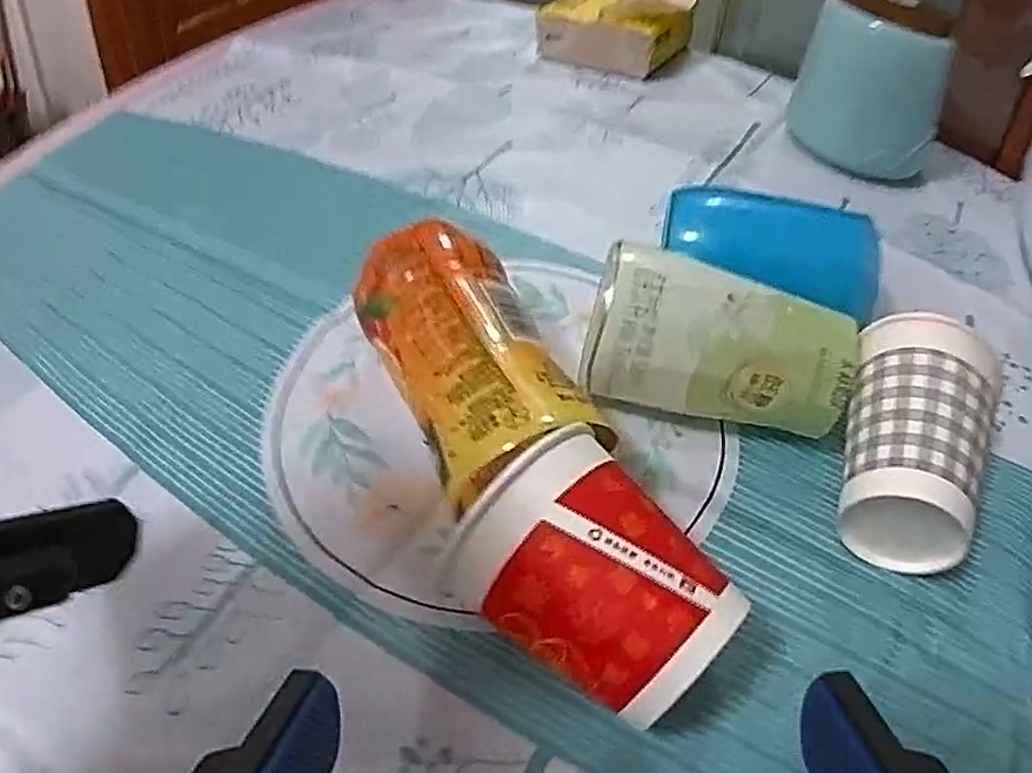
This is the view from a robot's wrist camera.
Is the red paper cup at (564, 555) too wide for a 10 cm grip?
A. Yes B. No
B.
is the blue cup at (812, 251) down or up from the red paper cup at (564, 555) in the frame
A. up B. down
A.
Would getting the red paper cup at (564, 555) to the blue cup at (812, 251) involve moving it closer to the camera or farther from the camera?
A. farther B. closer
A.
